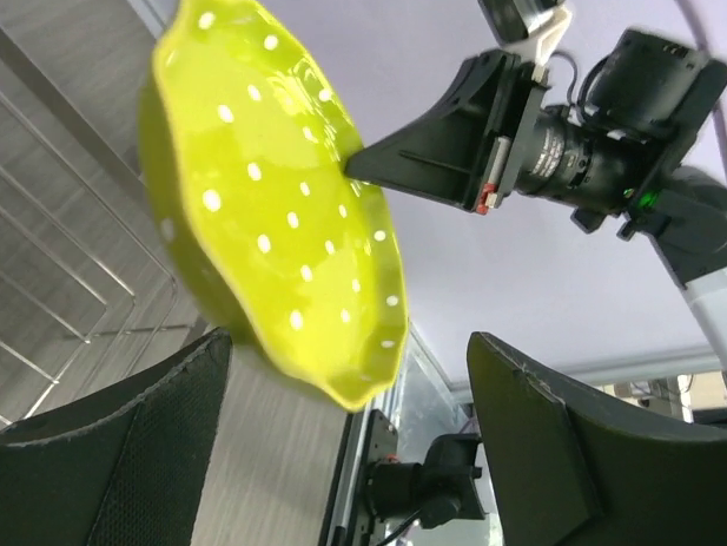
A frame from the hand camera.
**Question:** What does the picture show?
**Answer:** A robot wrist camera view of a yellow-green dish with white dots near a black gripper, with a wire rack and a second robot arm also in view.

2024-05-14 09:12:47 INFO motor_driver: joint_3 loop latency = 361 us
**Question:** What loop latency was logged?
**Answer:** 361 us

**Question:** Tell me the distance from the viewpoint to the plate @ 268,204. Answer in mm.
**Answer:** 202 mm

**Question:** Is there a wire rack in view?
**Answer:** Yes, on the left.

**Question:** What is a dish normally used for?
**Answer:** Holding or serving food.

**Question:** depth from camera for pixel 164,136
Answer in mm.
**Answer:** 131 mm

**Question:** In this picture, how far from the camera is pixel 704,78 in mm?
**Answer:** 281 mm

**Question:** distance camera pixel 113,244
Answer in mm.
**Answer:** 345 mm

